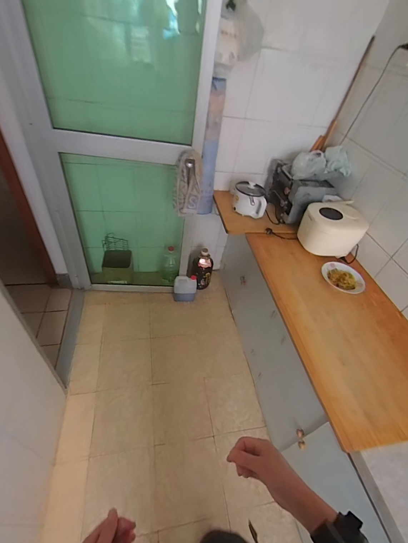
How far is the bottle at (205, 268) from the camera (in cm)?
194.9
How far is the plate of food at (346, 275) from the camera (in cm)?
124.4
